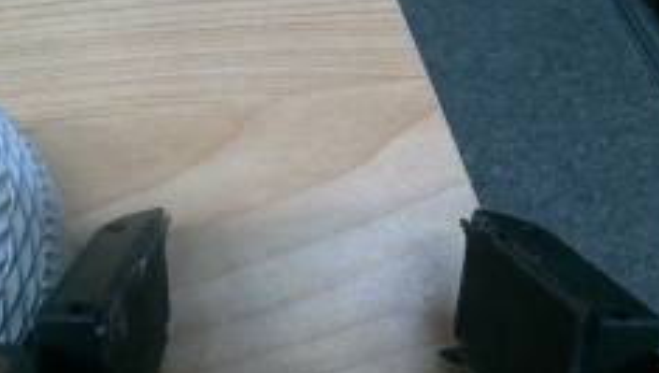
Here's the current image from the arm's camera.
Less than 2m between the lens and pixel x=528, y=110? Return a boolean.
true
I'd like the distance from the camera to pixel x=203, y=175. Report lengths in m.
0.124m
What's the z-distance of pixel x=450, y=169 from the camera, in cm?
13.1cm
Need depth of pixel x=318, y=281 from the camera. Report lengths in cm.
11.4cm
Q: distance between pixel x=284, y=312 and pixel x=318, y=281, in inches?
0.3in
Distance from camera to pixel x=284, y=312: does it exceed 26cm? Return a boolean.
false
